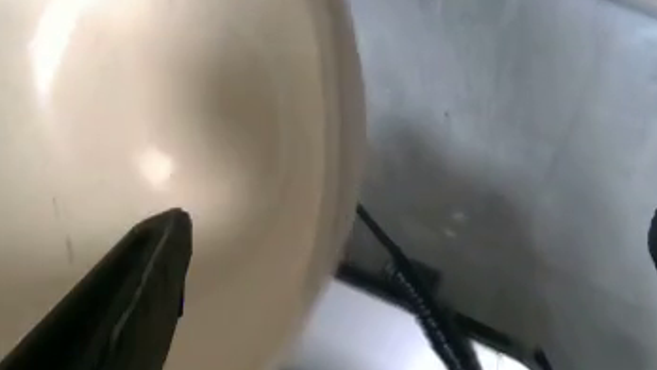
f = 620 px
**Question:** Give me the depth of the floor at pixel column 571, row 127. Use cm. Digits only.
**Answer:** 61.6

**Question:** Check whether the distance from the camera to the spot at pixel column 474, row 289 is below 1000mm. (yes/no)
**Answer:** yes

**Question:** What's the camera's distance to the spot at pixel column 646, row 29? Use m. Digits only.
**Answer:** 0.593

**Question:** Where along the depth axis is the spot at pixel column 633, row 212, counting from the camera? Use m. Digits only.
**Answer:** 0.600

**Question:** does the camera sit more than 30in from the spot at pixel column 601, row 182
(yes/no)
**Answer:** no

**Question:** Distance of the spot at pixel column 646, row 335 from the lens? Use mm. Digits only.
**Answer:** 600

